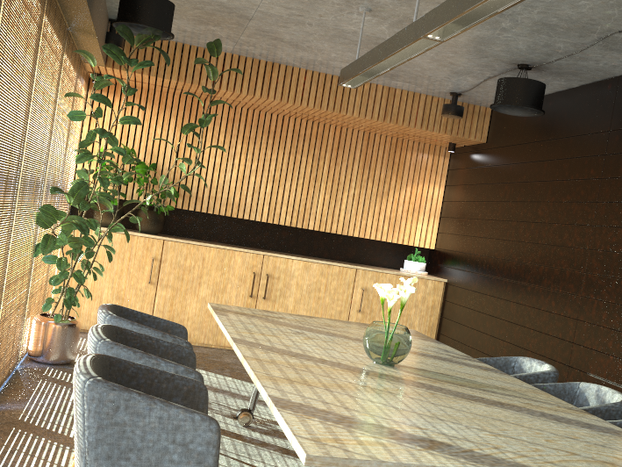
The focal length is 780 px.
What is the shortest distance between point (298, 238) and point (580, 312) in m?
4.47

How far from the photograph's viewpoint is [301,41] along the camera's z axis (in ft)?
25.9

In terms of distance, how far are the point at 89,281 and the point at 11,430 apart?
13.7 ft

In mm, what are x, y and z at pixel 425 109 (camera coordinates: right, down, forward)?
(1408, -1518, 9544)

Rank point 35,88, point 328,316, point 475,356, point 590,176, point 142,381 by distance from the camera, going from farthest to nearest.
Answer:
point 328,316, point 475,356, point 590,176, point 35,88, point 142,381

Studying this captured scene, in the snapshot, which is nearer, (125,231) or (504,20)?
(504,20)

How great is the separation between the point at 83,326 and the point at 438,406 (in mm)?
6569

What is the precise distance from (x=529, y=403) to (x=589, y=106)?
4321mm

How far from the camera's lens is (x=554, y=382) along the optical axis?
557cm

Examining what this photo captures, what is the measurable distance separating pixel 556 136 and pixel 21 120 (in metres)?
5.28

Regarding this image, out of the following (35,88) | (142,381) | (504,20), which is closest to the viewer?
(142,381)

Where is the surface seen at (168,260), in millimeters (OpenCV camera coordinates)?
(-1736, 327, 9485)

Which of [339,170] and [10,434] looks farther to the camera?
[339,170]

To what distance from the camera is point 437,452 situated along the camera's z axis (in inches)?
111

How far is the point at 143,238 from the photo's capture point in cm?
941

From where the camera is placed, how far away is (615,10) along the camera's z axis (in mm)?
5410

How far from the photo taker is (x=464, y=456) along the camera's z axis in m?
2.83

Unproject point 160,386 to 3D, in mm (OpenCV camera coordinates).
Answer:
(-726, 742, 3762)

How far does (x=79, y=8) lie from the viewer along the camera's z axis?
20.2 feet

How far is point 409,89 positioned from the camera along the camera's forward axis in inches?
371

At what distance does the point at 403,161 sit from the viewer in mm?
10693

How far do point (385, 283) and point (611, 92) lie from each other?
392cm

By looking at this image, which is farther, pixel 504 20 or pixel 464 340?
pixel 464 340
